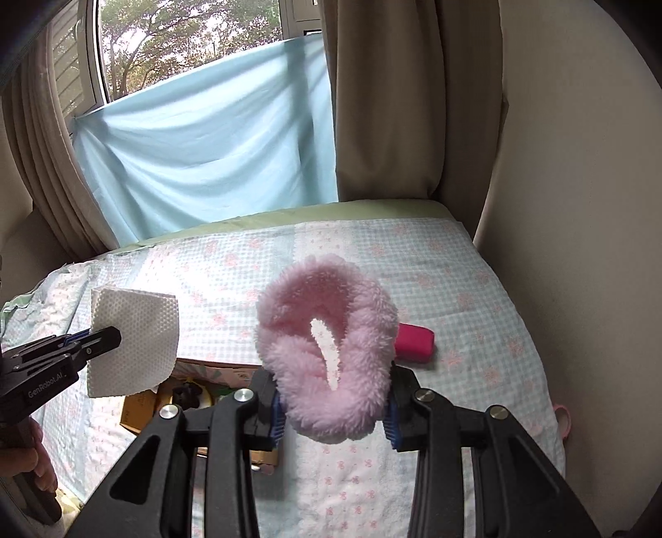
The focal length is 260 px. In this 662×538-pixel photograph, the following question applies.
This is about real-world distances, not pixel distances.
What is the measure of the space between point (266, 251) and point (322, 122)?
0.57 meters

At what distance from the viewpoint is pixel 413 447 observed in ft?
0.21

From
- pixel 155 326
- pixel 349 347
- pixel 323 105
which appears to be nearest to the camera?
pixel 349 347

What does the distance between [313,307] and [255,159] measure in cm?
102.2

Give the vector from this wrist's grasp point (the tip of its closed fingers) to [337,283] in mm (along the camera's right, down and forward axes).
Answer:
(1, -36, -33)

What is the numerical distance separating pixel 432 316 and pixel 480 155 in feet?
1.98

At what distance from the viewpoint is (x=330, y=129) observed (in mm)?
858

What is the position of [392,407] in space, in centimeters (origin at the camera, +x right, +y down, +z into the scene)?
(2.0, 4.1, 7.6)

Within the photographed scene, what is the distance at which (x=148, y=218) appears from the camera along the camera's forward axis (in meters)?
1.04

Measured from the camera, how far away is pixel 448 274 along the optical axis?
613 mm

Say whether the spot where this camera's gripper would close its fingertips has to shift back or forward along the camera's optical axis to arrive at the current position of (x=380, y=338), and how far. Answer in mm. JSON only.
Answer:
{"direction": "back", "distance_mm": 42}

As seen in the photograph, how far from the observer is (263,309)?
9.4 cm

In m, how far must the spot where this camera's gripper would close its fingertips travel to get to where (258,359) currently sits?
0.43

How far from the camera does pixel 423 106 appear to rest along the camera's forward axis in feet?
1.92

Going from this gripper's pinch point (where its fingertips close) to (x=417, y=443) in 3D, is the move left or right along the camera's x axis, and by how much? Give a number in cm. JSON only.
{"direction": "right", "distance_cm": 2.5}

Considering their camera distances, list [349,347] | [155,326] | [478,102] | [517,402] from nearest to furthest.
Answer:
[349,347] → [155,326] → [517,402] → [478,102]

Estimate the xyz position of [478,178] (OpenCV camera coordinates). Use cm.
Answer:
(52.6, -37.4, 74.4)

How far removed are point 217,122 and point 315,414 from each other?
107.0cm

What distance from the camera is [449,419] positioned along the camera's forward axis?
0.06m

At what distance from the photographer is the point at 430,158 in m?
0.72

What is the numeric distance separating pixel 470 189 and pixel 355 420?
955 mm

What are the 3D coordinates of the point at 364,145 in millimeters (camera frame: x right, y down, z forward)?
(106, -443, 728)

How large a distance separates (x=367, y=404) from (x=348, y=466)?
39.6cm

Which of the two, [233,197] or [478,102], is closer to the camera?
[478,102]

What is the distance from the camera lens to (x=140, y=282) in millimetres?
698

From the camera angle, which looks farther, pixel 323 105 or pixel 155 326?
pixel 323 105
